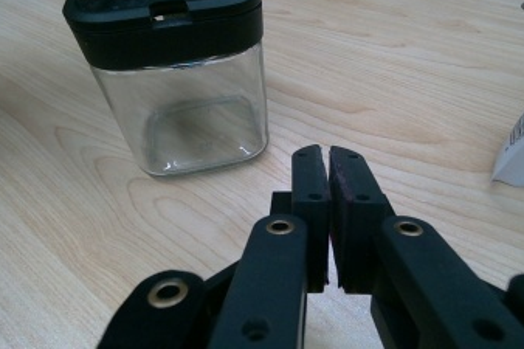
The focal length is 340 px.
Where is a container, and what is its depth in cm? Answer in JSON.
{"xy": [168, 30], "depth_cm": 12.1}
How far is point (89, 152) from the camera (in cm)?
19.3
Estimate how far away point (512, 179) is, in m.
0.171
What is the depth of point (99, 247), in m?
0.150
